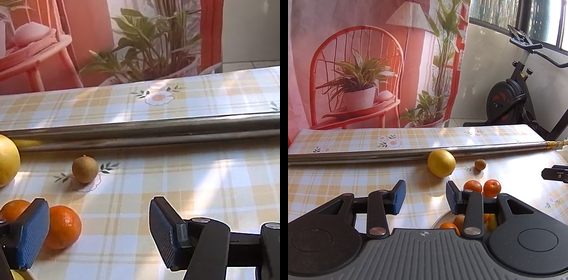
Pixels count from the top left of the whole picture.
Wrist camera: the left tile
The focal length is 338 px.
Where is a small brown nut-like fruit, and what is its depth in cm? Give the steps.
Position in the image: (85, 169)
Opposite edges: (78, 182), (91, 157)
Size in the image = sqrt((91 - 78)^2 + (182 - 157)^2) = 28 px
Real size: about 2.9 cm
Distance = focal length * real size / size in the image = 338 * 2.9 / 28 = 35.0 cm
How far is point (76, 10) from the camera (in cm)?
77.9
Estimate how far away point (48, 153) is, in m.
0.39
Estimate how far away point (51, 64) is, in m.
0.81
